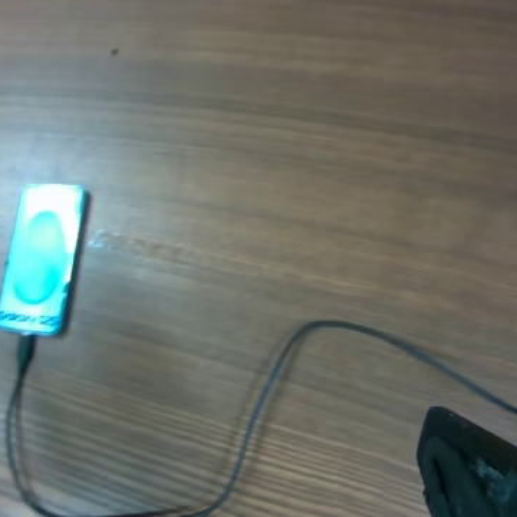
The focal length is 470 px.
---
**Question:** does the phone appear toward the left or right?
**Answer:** left

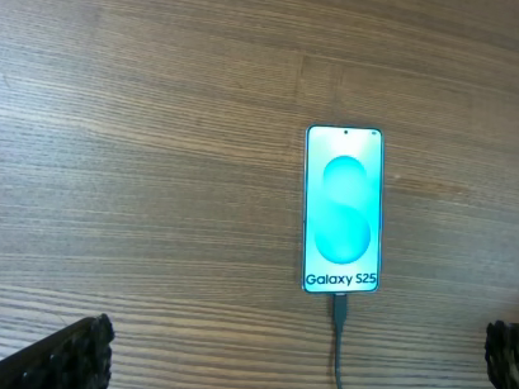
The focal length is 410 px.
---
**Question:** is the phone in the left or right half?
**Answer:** right

